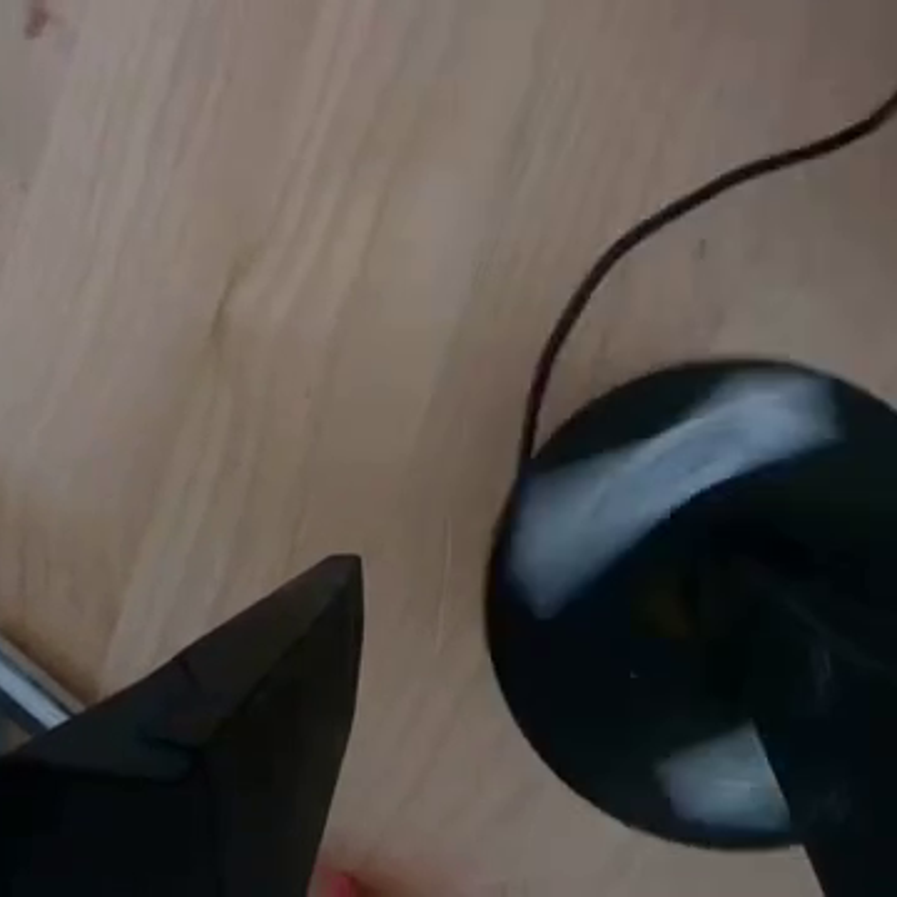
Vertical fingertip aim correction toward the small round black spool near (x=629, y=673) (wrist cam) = Down
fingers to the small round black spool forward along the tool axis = 7 mm
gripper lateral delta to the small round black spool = Right 13 mm
